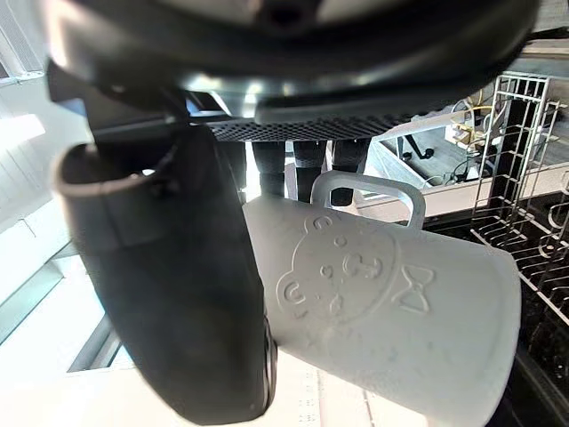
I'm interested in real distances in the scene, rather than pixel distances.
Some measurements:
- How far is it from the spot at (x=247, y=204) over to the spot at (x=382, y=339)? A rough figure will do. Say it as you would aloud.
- three inches
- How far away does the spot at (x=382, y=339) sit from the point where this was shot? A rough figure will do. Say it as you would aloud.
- three inches
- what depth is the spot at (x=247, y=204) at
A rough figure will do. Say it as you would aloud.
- five inches
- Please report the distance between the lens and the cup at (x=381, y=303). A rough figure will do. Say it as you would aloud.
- three inches
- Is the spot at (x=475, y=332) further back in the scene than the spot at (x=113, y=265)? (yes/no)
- yes
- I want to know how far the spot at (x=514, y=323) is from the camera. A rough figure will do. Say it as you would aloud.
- three inches
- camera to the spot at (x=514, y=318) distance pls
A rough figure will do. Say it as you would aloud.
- three inches
